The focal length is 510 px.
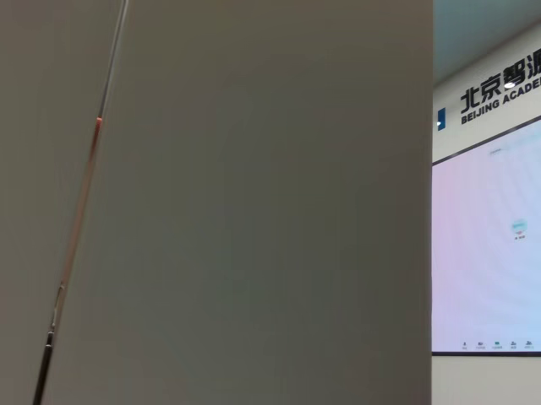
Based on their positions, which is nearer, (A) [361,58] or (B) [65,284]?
(B) [65,284]

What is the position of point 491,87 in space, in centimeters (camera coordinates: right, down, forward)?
(229.9, -124.7, 552.0)

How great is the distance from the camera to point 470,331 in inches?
200.23

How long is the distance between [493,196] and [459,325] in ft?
4.412

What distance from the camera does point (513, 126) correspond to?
5195 mm

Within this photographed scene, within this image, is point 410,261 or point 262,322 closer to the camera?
point 262,322

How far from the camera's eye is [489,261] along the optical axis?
5044 mm

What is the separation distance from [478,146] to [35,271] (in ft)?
18.363

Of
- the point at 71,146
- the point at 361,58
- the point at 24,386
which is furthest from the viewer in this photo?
the point at 361,58

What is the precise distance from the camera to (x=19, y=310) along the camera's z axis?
39.8 cm

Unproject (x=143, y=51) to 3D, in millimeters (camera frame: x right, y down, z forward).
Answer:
(-127, -145, 491)

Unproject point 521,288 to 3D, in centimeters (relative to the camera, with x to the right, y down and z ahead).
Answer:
(225.2, 77.6, 474.0)

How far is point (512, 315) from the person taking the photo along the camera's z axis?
4.762m

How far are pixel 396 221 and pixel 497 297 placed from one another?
480.8 cm

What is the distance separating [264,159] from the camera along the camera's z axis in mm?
536

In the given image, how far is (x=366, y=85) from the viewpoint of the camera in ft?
2.066

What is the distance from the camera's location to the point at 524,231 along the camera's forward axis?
15.858ft

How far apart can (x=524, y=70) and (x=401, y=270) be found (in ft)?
17.723

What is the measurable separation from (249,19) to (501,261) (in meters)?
4.958

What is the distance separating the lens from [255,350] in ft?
1.613

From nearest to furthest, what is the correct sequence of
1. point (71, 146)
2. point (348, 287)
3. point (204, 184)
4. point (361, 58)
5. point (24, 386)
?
point (24, 386)
point (71, 146)
point (204, 184)
point (348, 287)
point (361, 58)

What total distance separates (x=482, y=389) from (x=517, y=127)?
2565 millimetres
